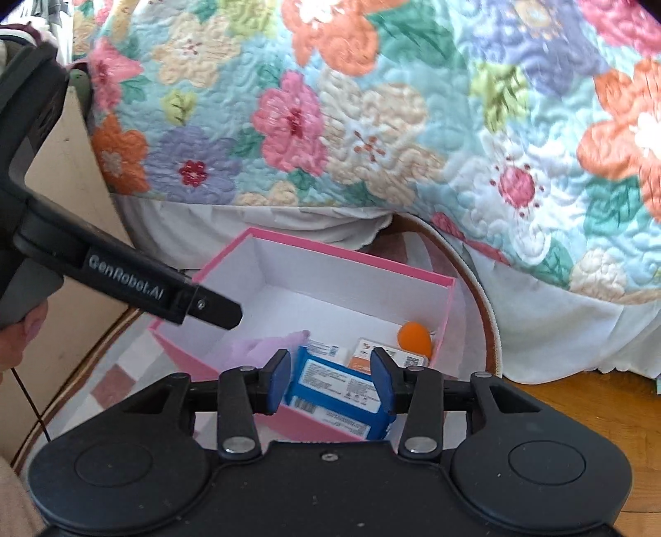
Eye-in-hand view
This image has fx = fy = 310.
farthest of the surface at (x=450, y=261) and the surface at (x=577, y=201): the surface at (x=450, y=261)
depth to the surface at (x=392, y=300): 0.39 meters
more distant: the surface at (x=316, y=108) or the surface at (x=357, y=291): the surface at (x=357, y=291)
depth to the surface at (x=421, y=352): 0.35 meters
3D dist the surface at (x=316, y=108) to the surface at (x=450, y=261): 0.24 meters
